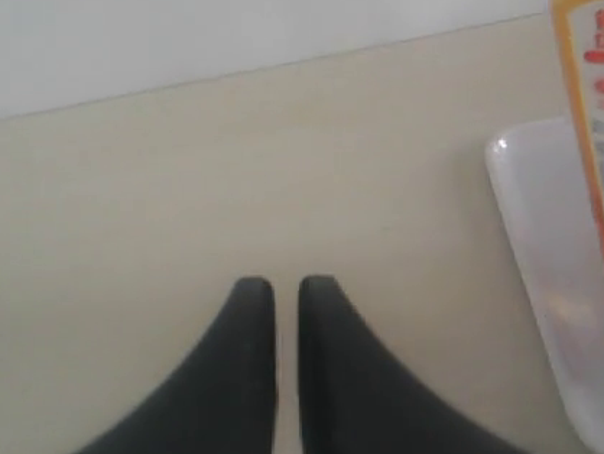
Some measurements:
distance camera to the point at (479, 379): 431 mm
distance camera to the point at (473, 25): 654 mm
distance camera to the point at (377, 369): 85 mm
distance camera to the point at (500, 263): 481 mm
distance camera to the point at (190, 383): 80 mm
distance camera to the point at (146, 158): 626 mm
